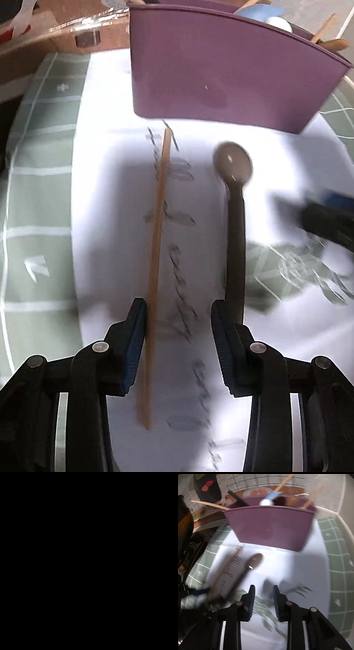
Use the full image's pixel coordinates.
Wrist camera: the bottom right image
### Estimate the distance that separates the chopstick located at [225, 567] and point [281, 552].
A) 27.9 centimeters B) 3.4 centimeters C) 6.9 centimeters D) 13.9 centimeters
D

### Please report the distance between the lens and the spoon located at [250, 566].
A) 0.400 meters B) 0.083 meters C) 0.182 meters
C

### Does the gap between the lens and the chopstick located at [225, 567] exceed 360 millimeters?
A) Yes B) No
B

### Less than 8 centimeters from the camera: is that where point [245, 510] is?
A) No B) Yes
A

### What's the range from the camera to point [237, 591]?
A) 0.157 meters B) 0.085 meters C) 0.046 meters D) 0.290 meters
A

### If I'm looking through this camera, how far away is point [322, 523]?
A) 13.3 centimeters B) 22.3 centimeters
B

